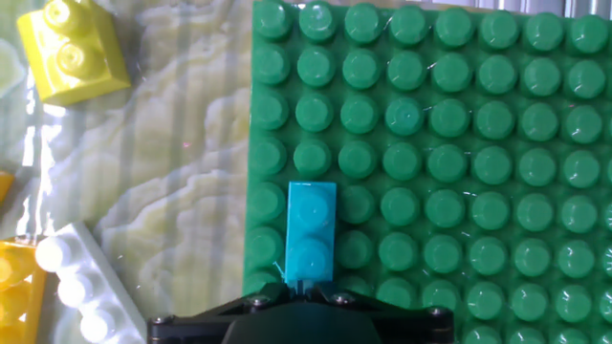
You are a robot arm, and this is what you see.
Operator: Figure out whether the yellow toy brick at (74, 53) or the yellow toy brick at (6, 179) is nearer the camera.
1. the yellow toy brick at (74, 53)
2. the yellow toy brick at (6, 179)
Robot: 1.
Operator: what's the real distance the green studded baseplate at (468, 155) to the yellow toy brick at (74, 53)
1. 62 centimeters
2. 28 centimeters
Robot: 2.
